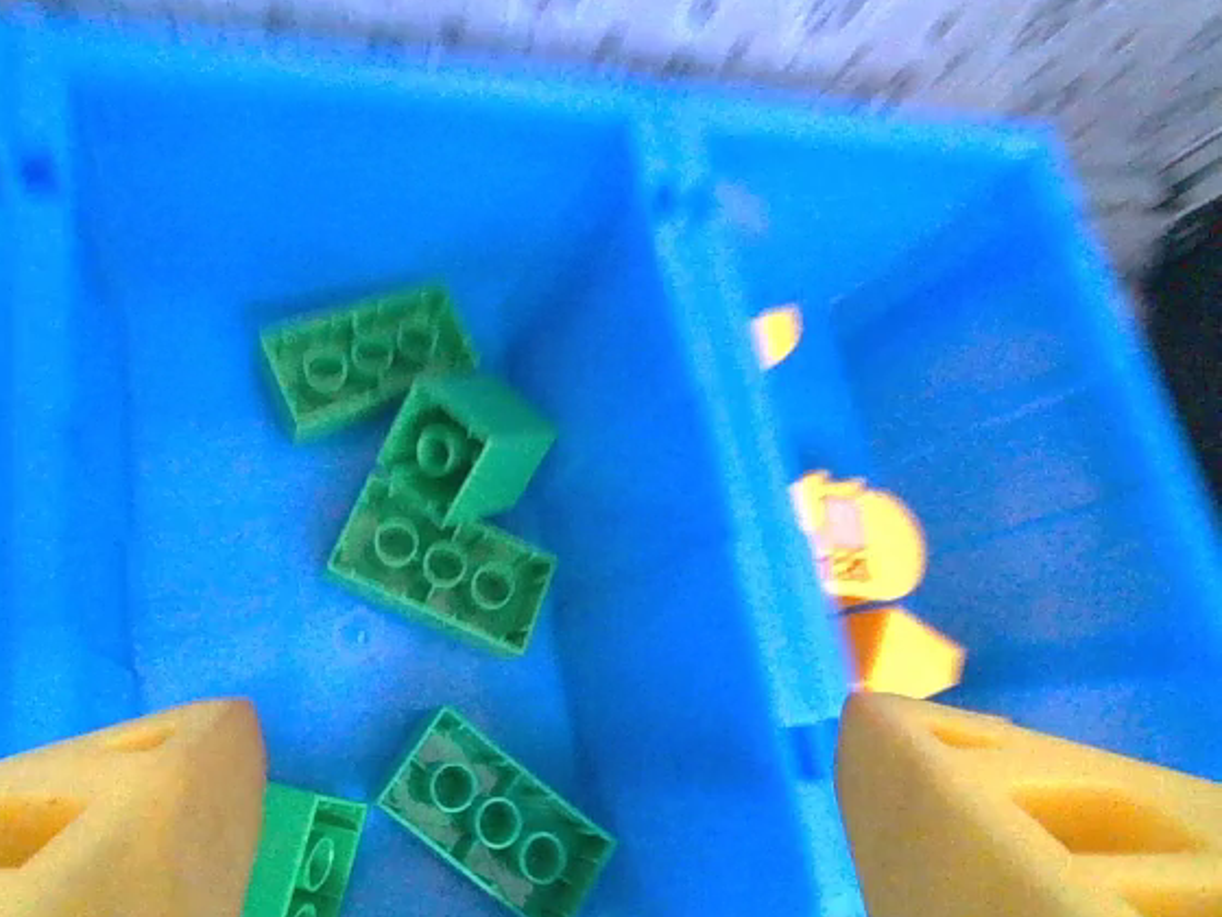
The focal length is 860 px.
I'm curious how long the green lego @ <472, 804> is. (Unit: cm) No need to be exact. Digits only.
6
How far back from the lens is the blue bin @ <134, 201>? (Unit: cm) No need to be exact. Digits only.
21
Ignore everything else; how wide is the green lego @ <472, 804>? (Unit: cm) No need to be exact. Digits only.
3
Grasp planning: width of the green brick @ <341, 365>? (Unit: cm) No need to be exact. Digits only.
3
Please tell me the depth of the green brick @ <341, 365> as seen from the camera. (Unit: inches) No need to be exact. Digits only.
10
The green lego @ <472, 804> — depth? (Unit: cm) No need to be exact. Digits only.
24
